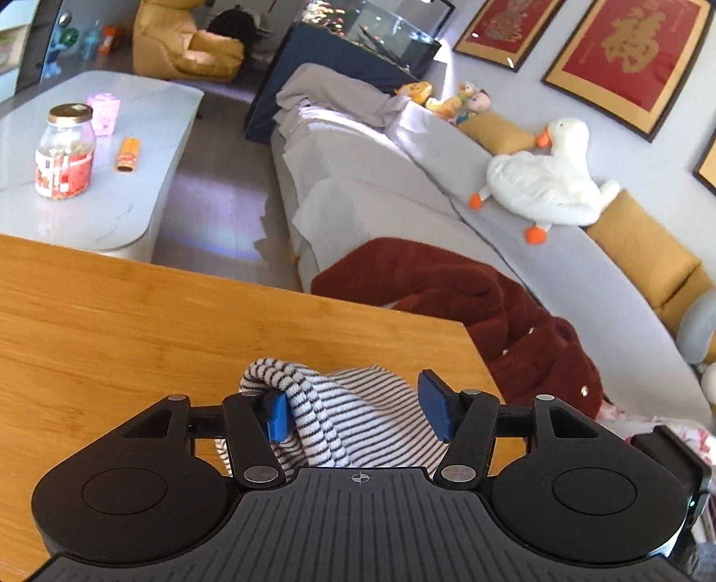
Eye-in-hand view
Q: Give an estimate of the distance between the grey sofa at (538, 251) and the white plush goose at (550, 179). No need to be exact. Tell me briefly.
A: Looks like 28 cm.
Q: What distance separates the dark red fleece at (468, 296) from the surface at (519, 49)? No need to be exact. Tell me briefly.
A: About 177 cm apart.
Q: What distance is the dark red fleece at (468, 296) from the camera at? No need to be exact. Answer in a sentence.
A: Its depth is about 60 cm.
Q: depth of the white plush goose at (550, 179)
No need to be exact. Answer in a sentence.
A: The depth is 101 cm.
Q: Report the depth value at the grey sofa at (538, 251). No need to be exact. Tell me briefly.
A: About 102 cm from the camera.
